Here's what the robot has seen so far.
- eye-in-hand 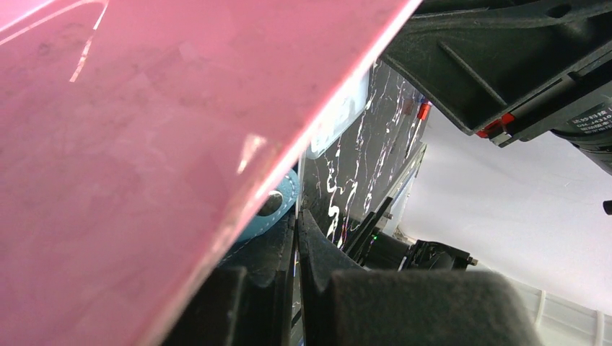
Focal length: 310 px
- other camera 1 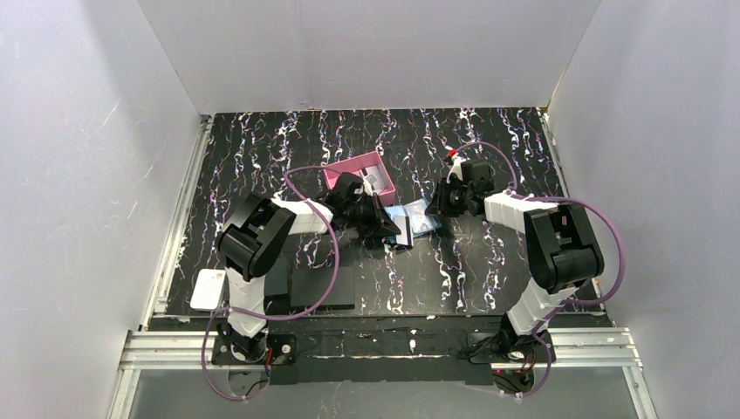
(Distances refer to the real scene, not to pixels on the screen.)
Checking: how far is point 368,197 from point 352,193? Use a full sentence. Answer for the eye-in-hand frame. The distance from point 368,197 to point 352,193 is 82mm.
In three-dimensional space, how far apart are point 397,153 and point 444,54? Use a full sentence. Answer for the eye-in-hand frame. Point 397,153 and point 444,54 are 315mm apart.
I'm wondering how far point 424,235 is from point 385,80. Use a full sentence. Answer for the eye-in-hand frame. Measured in 3D, the distance from point 385,80 to point 424,235 is 621mm.
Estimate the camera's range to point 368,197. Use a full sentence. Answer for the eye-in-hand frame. From where the picture was taken, point 368,197 is about 413mm away.
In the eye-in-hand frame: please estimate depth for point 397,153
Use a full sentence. Point 397,153 has a depth from the camera of 466mm.
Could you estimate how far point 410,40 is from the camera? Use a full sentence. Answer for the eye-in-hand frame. The range from the camera to point 410,40 is 160mm.
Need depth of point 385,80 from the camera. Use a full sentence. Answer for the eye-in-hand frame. The picture puts point 385,80 at a depth of 287mm.
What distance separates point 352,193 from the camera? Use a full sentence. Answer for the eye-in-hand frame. Point 352,193 is at a depth of 339mm.
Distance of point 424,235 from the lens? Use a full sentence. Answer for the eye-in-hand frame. Point 424,235 has a depth from the camera of 805mm.
